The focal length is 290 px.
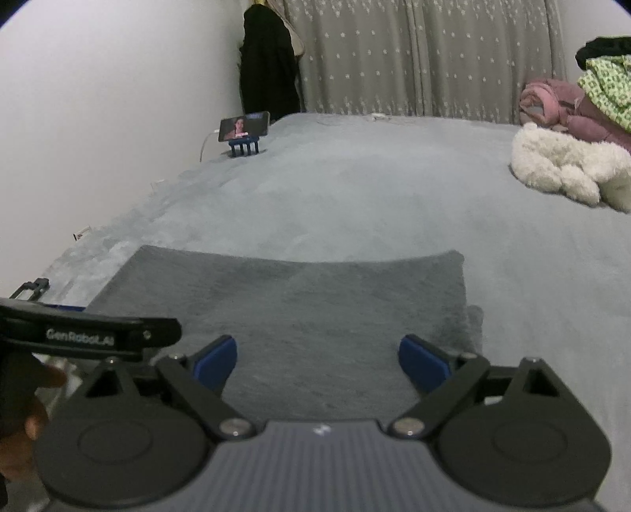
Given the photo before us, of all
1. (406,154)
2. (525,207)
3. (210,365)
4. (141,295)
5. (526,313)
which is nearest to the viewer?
(210,365)

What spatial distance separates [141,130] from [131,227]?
1128 mm

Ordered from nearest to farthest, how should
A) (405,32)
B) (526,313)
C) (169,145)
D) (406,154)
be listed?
(526,313)
(406,154)
(169,145)
(405,32)

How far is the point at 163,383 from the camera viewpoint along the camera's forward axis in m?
0.07

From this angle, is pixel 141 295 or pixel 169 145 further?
pixel 169 145

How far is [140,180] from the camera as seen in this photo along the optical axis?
46.40 inches

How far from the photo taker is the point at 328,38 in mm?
1739

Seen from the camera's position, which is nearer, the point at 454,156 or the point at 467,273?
the point at 467,273

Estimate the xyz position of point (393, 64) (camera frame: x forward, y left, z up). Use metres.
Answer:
(1.771, -0.544, 1.576)

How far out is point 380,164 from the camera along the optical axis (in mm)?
528

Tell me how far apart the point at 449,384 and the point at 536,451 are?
0.03 metres

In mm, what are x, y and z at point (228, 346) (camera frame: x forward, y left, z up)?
(115, 39, -31)

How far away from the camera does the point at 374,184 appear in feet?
1.41

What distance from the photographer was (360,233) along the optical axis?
308 mm

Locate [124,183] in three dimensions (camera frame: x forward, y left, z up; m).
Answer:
(1.088, 0.906, 0.406)

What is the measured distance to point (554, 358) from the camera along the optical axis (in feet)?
0.48

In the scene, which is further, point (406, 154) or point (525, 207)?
point (406, 154)

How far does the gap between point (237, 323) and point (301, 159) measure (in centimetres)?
53.0

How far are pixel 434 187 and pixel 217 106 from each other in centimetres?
188.9

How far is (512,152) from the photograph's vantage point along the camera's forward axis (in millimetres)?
460

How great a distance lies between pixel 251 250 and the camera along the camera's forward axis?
0.30 m

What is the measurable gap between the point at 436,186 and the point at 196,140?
64.29 inches

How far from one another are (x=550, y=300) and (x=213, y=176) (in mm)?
630
